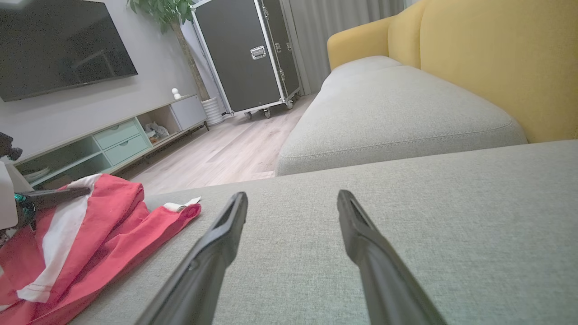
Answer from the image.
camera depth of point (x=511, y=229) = 17 cm
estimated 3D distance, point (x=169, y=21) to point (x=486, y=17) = 340 cm
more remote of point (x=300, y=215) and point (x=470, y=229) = point (x=300, y=215)
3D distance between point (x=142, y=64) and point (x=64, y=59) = 86 cm
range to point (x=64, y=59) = 174 cm
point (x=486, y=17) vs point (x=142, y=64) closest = point (x=486, y=17)
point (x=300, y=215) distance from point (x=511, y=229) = 19 cm
